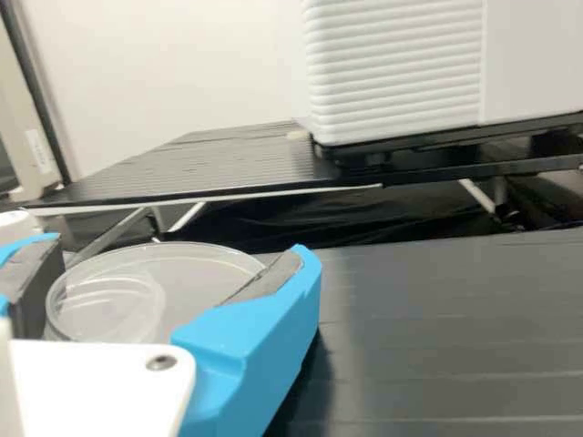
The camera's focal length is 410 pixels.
- Compute the depth of pixel [44, 116] in camera coordinates.
- 114.0 centimeters.
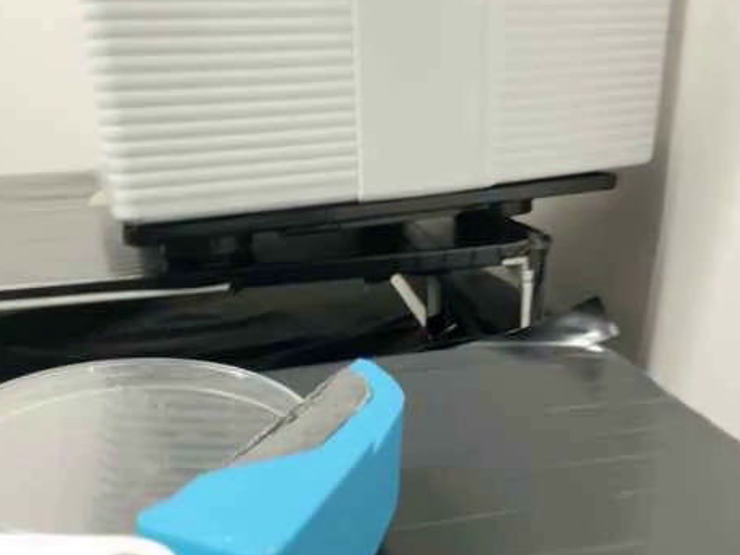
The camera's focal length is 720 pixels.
- Compute the depth of pixel [679, 45] in camera coordinates.
- 43.2 centimeters.
